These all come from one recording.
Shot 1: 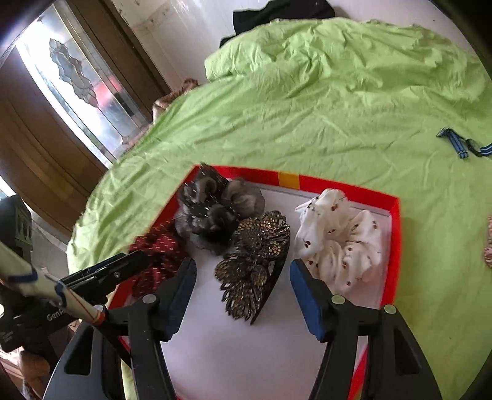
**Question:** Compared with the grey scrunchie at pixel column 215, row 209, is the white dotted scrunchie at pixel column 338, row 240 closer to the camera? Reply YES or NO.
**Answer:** YES

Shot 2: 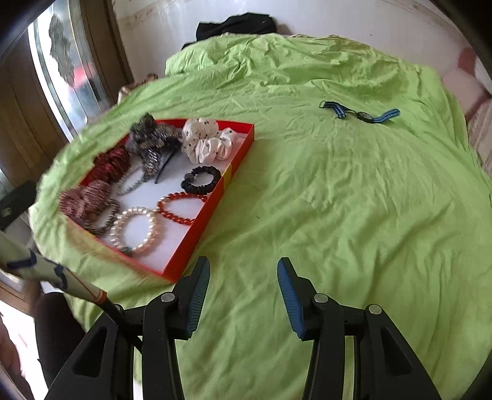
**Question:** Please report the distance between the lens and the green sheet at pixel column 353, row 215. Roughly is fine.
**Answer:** Roughly 201mm.

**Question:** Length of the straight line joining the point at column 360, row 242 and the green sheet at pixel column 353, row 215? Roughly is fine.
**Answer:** ~40mm

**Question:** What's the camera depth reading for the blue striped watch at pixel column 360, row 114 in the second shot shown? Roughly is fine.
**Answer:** Roughly 351mm from the viewpoint.

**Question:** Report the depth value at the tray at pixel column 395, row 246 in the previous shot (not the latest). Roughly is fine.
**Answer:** About 125mm from the camera.

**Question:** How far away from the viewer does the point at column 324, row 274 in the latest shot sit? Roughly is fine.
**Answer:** 160mm or so.

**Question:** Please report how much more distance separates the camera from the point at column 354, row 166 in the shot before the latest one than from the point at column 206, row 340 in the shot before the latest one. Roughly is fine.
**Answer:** It's 57mm deeper.

